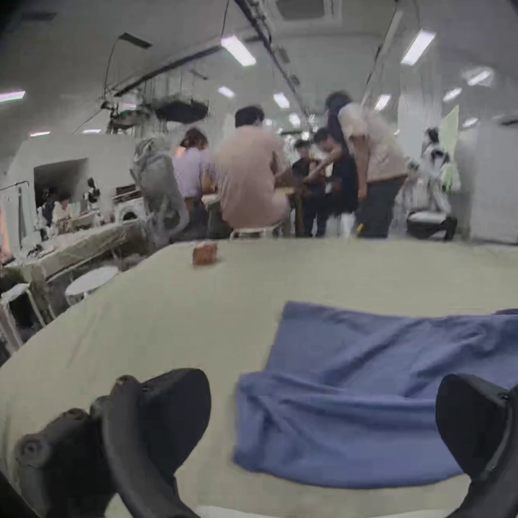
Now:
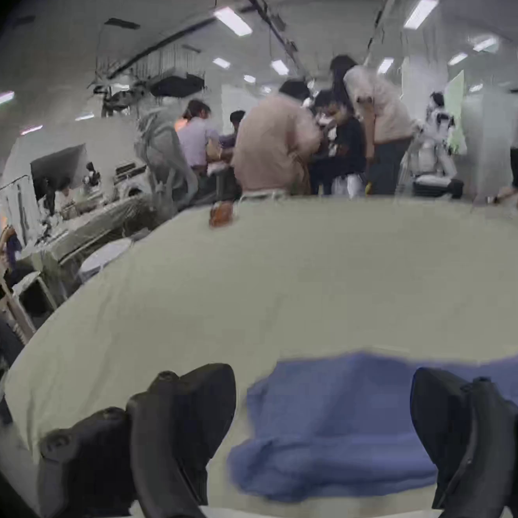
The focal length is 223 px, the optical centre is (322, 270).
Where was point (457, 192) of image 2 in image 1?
[451, 229]
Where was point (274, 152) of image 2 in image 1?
[260, 187]
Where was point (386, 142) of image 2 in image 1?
[378, 181]
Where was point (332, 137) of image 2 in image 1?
[328, 173]
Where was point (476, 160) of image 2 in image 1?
[470, 196]
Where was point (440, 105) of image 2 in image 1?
[434, 141]
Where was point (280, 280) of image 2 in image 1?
[252, 334]
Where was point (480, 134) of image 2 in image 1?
[474, 169]
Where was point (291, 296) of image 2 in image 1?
[260, 354]
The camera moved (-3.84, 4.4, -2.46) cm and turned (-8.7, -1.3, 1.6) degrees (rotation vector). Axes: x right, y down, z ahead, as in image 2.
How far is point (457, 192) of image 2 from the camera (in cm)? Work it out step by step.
Same point in image 1: (451, 229)
Lens distortion: too large to triangulate
Depth: about 254.8 cm
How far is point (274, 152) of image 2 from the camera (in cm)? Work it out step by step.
Same point in image 1: (260, 187)
Lens distortion: too large to triangulate
Depth: about 118.5 cm
